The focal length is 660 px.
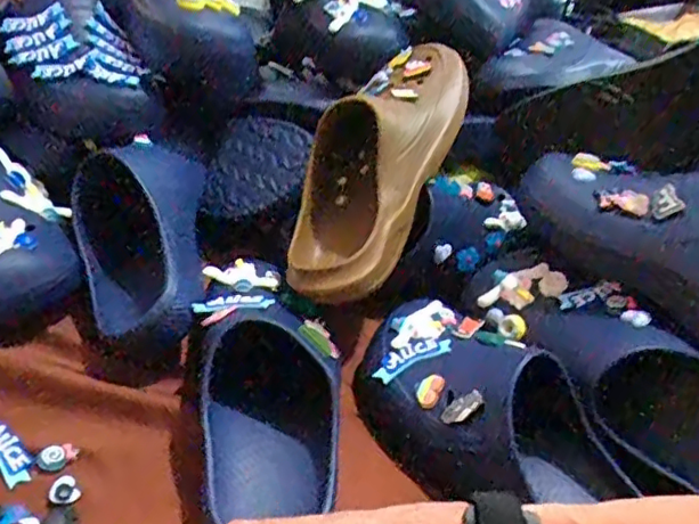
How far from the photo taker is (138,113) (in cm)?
59.9

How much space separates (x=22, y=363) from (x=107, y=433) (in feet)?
0.35

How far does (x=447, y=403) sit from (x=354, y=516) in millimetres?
176

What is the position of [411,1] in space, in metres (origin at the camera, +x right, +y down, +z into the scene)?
(0.073, -0.307, 0.775)

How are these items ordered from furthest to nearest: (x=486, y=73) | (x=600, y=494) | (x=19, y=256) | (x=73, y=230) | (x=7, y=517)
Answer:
(x=486, y=73)
(x=73, y=230)
(x=19, y=256)
(x=600, y=494)
(x=7, y=517)

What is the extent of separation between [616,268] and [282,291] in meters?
0.28

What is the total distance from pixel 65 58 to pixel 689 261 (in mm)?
559

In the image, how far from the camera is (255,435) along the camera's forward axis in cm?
47.5

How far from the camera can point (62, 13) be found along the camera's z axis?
0.61 metres

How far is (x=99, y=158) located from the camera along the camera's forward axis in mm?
572

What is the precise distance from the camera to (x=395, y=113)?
55.5cm

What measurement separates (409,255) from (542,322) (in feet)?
0.45

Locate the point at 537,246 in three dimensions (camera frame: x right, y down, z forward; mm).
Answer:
(175, -14, 612)

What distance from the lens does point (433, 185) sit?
2.042ft

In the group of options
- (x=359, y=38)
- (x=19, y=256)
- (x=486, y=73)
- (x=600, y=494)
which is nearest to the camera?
(x=600, y=494)

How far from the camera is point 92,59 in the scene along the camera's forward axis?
0.59m

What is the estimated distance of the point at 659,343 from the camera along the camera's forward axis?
0.46m

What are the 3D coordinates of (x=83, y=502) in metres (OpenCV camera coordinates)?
(-0.176, 0.160, 0.436)

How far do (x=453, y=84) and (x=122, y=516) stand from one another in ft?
1.50

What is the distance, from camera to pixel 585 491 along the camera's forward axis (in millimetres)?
461

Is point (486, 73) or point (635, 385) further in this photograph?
point (486, 73)

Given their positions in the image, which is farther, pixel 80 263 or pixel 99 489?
pixel 80 263

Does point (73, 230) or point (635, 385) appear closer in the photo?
point (635, 385)
